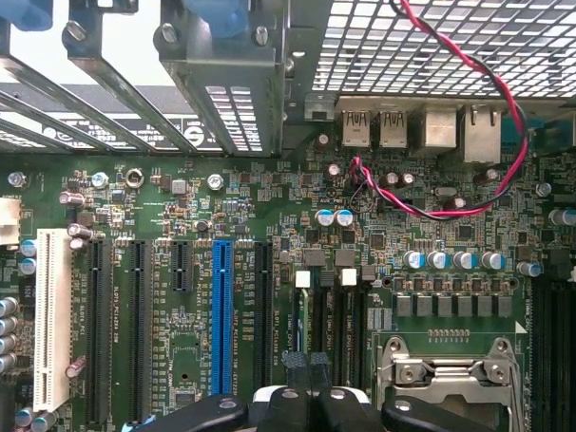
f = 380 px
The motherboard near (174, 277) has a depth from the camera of 18.4 centimeters.
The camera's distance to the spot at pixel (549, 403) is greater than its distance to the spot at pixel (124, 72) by 9.6 centimeters.
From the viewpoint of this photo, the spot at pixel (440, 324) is 19.3 centimeters away.
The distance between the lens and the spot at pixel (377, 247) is 19.4 centimeters.
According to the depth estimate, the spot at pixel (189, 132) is 19.6 centimeters from the camera.
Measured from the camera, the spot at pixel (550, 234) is 19.6 centimeters away.
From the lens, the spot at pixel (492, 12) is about 9.8 centimeters away.
